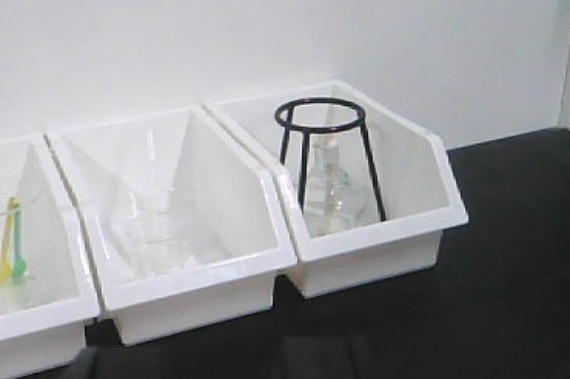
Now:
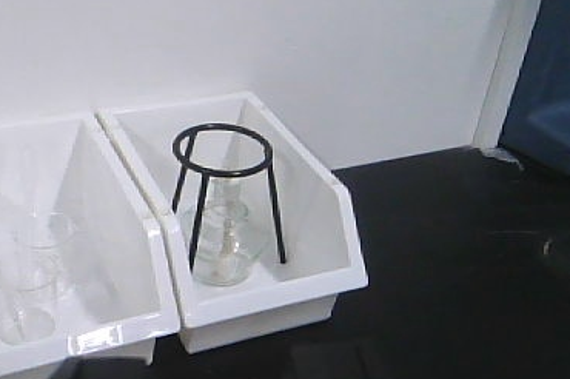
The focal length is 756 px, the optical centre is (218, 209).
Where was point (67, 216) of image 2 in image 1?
[182, 200]
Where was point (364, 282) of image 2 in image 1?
[465, 220]
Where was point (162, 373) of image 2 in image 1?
[281, 316]
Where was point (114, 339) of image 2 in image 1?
[239, 272]
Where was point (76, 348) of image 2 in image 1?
[206, 280]
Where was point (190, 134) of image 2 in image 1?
[288, 108]
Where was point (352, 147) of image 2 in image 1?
[439, 132]
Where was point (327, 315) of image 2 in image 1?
[433, 258]
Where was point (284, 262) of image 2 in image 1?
[385, 223]
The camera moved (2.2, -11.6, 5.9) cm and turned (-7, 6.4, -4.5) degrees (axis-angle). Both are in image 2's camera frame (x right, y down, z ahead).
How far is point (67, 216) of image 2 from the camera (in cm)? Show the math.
In image 1: (182, 200)
Lens distortion: small
Without the rotation = (182, 200) rotated by (7, -6.4, 4.5) degrees = (100, 100)
Disparity in y = 100 - 216 = -116 px
Pixels from centre = 100 - 209 = -109 px
Depth = (focal length * move down - pixels from centre * move ahead) / disparity = (756 * (-11.6) - (-109) * 5.9) / (-116) = (-8769.6 - (-643.1)) / (-116) = -8126.5 / (-116) = 70.1 cm
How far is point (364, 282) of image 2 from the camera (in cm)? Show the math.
In image 1: (465, 220)
Lens distortion: small
Without the rotation = (465, 220) rotated by (7, -6.4, 4.5) degrees = (377, 144)
Disparity in y = 144 - 282 = -138 px
Pixels from centre = 144 - 209 = -65 px
Depth = (focal length * move down - pixels from centre * move ahead) / disparity = (756 * (-11.6) - (-65) * 5.9) / (-138) = (-8769.6 - (-383.5)) / (-138) = -8386.1 / (-138) = 60.8 cm
